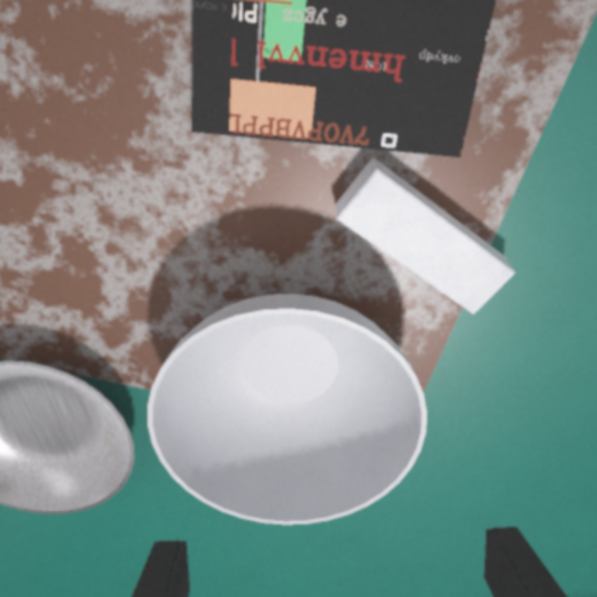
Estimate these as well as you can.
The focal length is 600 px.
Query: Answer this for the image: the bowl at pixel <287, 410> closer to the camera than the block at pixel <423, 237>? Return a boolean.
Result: False
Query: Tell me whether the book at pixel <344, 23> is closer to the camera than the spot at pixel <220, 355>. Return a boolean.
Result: True
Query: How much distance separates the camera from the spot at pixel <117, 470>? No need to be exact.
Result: 47 cm.
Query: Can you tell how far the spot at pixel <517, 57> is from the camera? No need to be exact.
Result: 34 cm.
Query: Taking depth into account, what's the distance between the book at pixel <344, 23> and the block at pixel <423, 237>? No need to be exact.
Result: 13 cm.
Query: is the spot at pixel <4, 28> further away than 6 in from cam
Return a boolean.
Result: True
